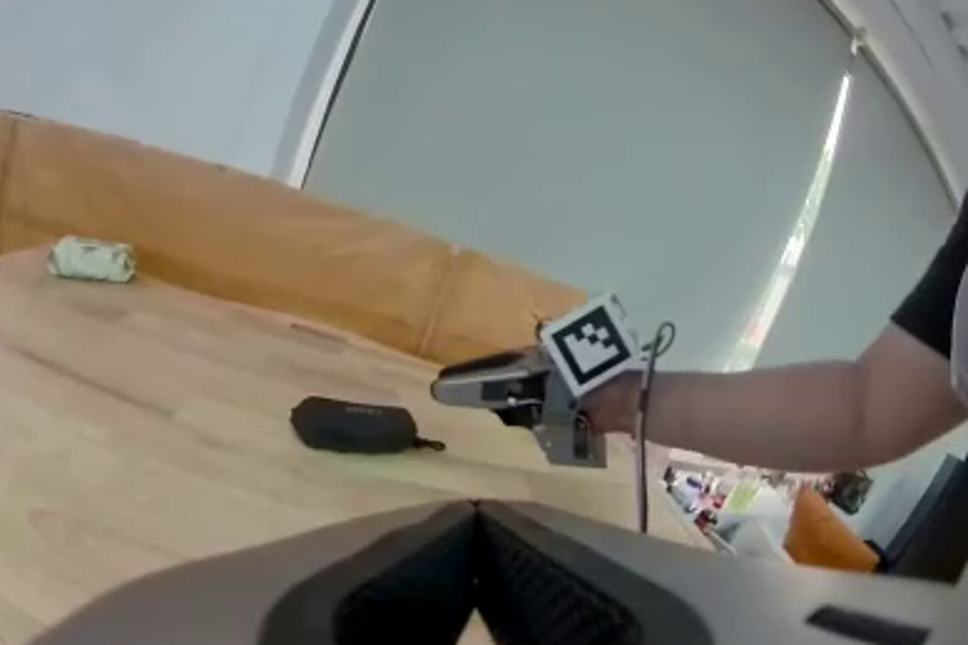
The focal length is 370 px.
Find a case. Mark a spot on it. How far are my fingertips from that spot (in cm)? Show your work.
Where the fingertips would meet: pixel (494, 490), depth ≈ 11.0 cm
Case: pixel (349, 422), depth ≈ 43.3 cm
Ahead = object depth − fingertip depth = 43.3 − 11.0 = 32.3 cm
Right of the fingertips ≈ -15.2 cm
Down from the fingertips ≈ 7.2 cm
Total distance = √(ahead² + right² + down²) = √(32.3² + (-15.2)² + 7.2²) = 36.4 cm
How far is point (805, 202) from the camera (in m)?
1.137
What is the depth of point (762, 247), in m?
1.170
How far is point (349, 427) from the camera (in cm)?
43.1
